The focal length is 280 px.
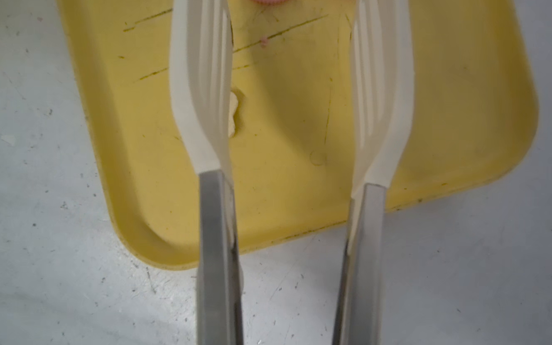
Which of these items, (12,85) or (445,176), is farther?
(12,85)

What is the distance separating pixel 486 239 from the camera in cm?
14.4

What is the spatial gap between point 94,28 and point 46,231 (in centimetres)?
10.9

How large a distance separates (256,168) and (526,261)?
0.503ft

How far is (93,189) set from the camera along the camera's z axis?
16.1cm

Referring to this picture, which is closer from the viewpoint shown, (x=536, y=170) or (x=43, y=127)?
(x=536, y=170)

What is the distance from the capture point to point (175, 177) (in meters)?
0.155

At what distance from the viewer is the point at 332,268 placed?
0.487 ft

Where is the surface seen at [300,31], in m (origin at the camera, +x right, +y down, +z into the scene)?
(0.014, -0.070, 0.154)

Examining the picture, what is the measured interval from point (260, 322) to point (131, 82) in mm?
141

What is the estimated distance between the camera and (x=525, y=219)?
143 mm

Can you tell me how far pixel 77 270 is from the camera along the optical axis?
0.522ft

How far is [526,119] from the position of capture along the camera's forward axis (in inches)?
5.44

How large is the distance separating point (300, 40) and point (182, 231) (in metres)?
0.115

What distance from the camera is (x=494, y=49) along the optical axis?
14.6cm

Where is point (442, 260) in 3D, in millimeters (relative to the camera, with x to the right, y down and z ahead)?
(91, 45, 145)

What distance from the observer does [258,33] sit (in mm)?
155

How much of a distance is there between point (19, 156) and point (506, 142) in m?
0.266

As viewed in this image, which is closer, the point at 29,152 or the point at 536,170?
the point at 536,170

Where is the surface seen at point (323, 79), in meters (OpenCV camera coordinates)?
(0.026, -0.046, 0.152)

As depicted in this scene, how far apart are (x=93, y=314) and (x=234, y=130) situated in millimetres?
124
